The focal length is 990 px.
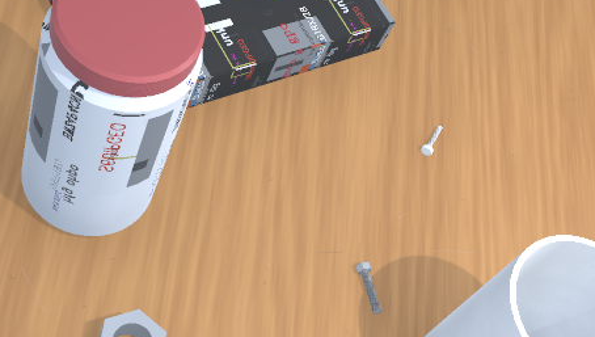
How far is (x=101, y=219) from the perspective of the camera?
0.513 metres

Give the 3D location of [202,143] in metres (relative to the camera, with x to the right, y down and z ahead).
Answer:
(-0.057, -0.015, 0.587)

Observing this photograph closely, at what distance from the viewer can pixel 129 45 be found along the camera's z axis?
0.420 metres

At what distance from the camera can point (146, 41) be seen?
42.4cm

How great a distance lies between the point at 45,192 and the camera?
0.503m

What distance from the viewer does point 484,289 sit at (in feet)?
1.633

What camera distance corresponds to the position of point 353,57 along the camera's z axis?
2.153 ft

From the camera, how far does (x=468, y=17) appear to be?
0.708 m

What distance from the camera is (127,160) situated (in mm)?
465

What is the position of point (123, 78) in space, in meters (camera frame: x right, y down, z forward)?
(-0.073, -0.038, 0.412)

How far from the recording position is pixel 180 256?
1.789ft
